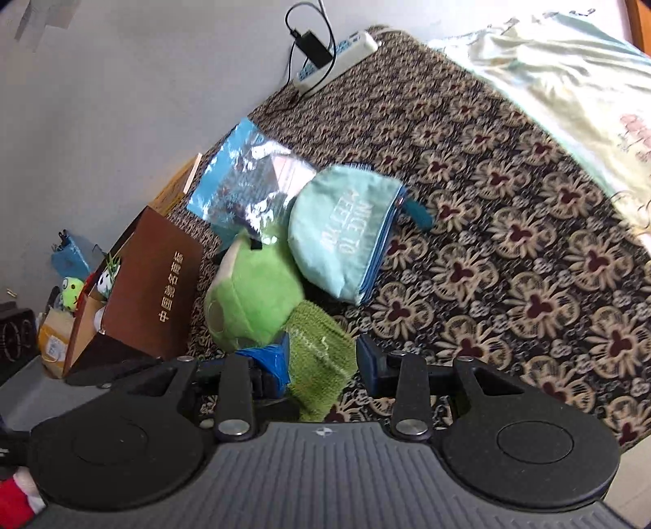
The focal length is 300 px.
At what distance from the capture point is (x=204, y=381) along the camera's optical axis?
0.08 meters

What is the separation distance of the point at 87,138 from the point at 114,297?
73.0 cm

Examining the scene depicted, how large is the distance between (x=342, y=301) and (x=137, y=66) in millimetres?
775

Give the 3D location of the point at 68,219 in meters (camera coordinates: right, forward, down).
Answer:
(-0.973, 0.834, -0.174)

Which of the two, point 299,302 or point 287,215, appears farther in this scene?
point 287,215

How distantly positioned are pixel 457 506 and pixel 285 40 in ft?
2.56

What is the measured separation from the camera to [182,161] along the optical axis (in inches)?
30.67

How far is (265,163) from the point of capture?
9.64 inches

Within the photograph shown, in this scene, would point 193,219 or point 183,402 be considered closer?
point 183,402

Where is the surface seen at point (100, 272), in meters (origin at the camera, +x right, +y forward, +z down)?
(-0.429, 0.464, 0.013)

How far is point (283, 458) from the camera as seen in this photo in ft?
0.16

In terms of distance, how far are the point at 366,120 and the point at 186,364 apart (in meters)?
0.34

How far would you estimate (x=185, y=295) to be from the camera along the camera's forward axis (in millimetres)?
368

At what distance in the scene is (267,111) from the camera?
0.61 metres

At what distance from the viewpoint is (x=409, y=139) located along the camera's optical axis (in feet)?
0.90

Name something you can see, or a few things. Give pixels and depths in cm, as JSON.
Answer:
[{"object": "brown box", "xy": [163, 293], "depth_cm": 33.8}, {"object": "pale teal pouch", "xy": [342, 236], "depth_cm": 22.7}]

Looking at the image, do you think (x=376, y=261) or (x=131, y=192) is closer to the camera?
(x=376, y=261)

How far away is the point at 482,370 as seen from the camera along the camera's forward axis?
0.08m
